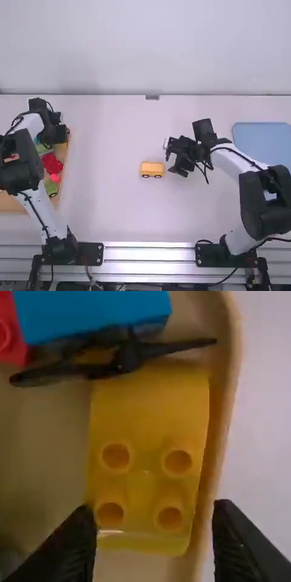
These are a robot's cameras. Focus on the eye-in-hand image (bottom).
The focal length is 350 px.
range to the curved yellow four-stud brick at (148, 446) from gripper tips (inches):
0.8
